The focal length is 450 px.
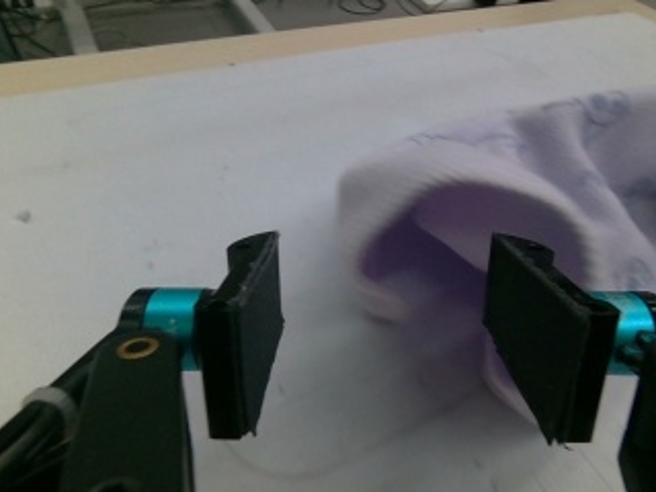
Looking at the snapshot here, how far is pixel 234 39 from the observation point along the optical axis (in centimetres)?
32.6

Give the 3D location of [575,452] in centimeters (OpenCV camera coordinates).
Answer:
(8.1, 6.7, 14.2)

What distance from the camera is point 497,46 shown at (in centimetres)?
33.3

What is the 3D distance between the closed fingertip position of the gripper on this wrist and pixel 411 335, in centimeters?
6.0

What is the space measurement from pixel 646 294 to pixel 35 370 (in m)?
0.167

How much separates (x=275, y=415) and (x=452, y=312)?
0.253 ft

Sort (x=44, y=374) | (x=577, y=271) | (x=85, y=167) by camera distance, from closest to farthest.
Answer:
(x=577, y=271) → (x=44, y=374) → (x=85, y=167)

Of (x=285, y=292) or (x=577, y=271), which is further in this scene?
(x=285, y=292)

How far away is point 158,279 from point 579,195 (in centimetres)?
15.3

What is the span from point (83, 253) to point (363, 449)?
128mm

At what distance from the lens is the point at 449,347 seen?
0.162 metres

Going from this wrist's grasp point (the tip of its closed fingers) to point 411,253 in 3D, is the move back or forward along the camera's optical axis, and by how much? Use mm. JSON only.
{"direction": "forward", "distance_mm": 58}

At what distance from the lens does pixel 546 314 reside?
0.076 m

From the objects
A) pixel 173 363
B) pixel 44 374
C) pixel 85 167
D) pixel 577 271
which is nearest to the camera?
pixel 173 363

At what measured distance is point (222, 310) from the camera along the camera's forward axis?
72mm

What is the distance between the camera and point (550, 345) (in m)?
0.074

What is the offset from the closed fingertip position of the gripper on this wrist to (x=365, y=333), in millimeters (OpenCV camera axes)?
(1, 25, 50)

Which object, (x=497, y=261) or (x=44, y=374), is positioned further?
(x=44, y=374)

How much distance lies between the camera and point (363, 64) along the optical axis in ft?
0.962

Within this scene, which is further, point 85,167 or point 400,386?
point 85,167

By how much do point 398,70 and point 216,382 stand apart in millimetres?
267

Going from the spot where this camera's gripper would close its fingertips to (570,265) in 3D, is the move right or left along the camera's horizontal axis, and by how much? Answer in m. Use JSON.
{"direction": "right", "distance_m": 0.054}

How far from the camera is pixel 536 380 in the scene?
7.7 cm

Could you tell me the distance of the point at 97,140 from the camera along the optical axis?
219 millimetres

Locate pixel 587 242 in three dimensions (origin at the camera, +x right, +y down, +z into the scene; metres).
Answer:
(0.069, -0.001, 0.115)

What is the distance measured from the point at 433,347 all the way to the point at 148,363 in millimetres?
118

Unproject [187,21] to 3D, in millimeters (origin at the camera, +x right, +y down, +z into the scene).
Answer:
(-523, -839, 1670)
